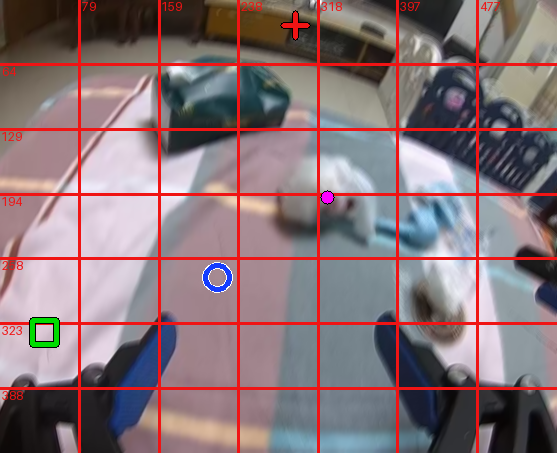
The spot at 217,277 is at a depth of 22 cm.
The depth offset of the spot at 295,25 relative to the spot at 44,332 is 155 cm.
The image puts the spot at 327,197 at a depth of 25 cm.
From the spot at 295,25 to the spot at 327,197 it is 207 cm.
